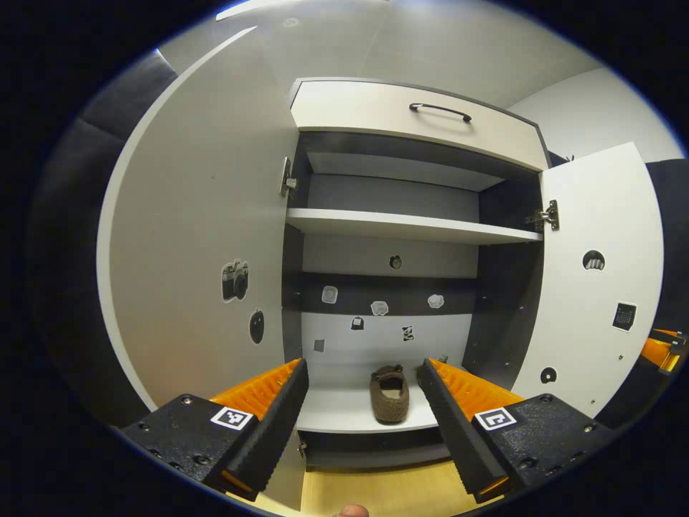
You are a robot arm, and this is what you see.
1. How far off is the white shoe cabinet at x=410, y=122 from point x=402, y=342, in centimetres? Number only.
56.9
2. How far off is point x=530, y=168 from point x=398, y=192, in centimetres? Number only.
33.6
3. How far off is point x=310, y=165 from point x=357, y=329, in centimetres? Number only.
46.9
4. How far off is point x=375, y=382 from point x=456, y=249, in centimetres? Number only.
43.2
